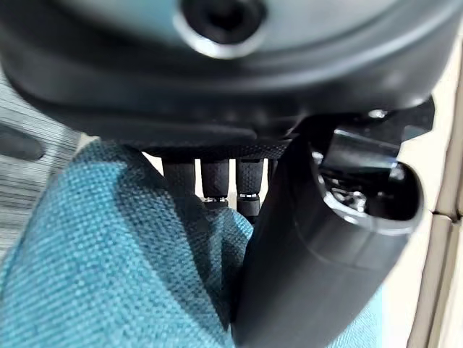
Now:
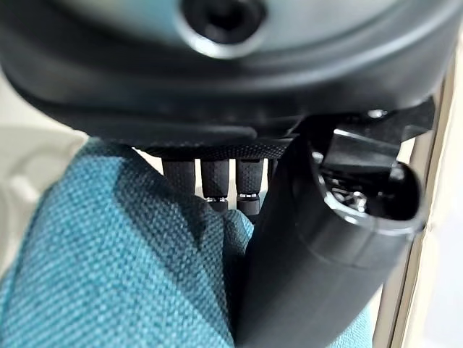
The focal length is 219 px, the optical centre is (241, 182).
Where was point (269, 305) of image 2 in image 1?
on the gripper
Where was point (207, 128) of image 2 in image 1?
on the gripper
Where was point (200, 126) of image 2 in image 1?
on the gripper
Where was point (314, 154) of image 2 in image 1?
on the gripper
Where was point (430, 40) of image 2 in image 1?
on the gripper
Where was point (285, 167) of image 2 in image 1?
on the gripper
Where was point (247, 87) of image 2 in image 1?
on the gripper
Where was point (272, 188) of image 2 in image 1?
on the gripper
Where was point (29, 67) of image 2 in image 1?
on the gripper
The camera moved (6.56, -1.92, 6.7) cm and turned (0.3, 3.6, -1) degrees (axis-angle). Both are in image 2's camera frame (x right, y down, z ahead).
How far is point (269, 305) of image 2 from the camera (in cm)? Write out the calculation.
Same point in image 1: it moves with the camera, so can't triangulate
Depth by eye: about 6.9 cm
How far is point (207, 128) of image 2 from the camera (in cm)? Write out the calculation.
Same point in image 1: it moves with the camera, so can't triangulate
Depth by eye: about 6.1 cm
